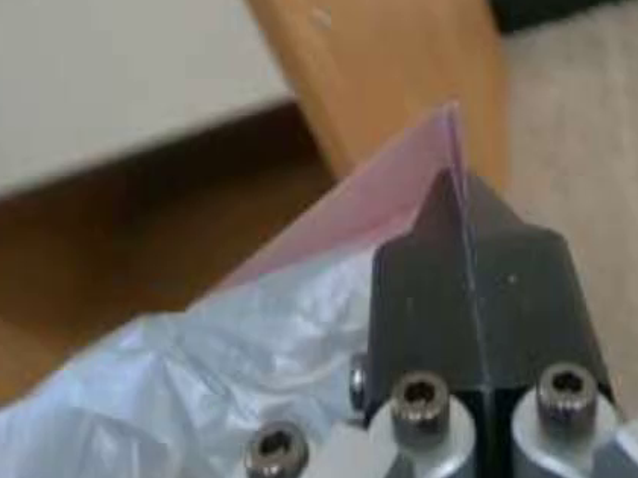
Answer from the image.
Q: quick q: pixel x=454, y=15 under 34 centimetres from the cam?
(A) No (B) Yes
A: (A)
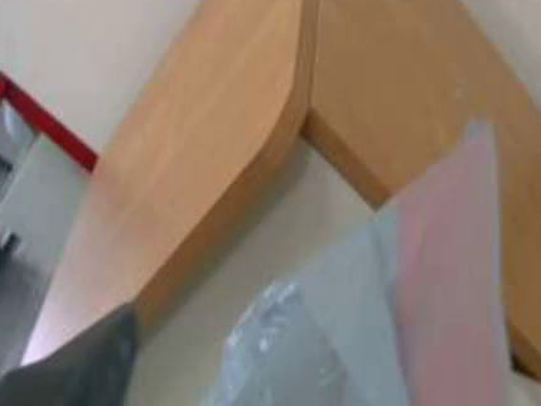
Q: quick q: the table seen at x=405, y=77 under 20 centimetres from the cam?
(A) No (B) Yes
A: (A)
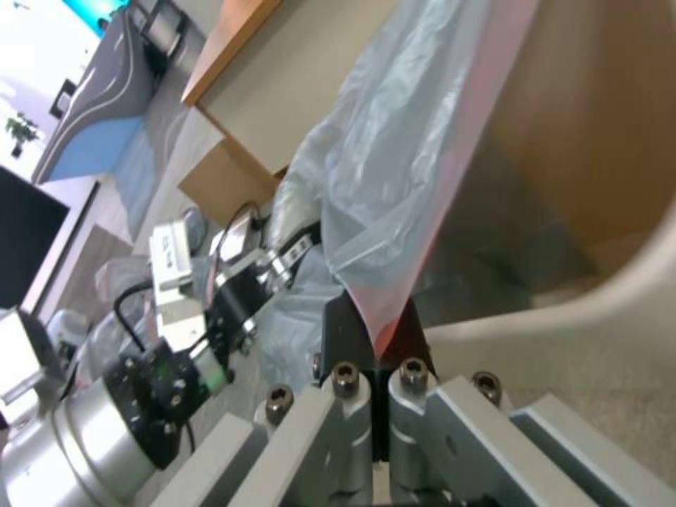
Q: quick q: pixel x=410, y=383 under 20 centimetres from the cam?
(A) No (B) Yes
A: (B)
